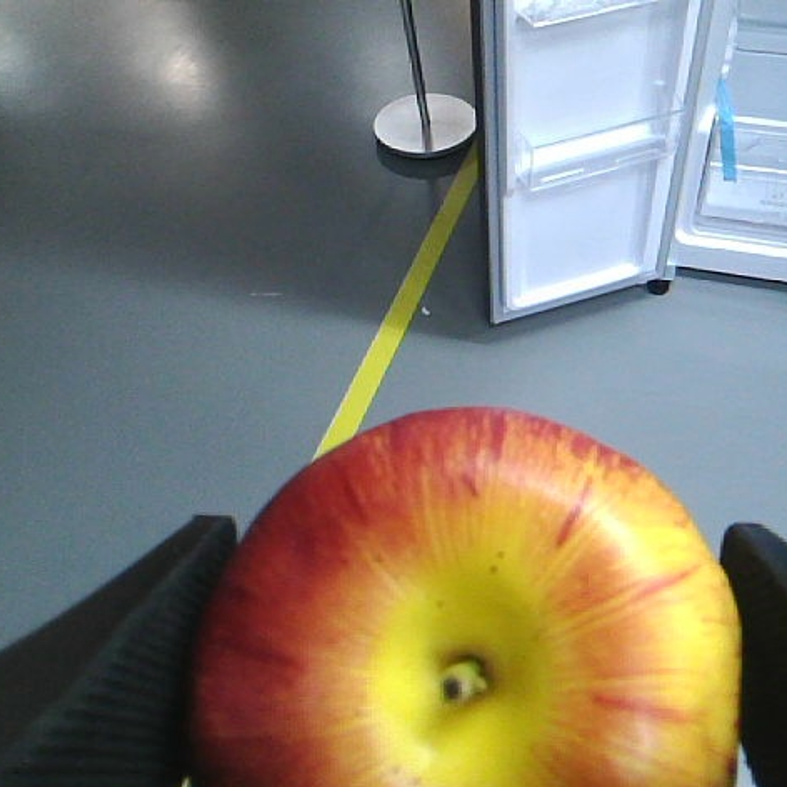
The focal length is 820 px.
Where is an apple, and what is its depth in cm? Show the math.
Location: (476, 607)
Edge pixels: (209, 604), (734, 604)
Apparent span = 734 - 209 = 525 px
True span: about 6.5 cm
Distance from the camera = focal length * true span / apparent span = 820 * 6.5 / 525 = 10.2 cm
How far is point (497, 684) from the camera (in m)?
0.098
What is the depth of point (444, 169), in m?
2.073
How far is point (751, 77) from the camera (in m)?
1.783
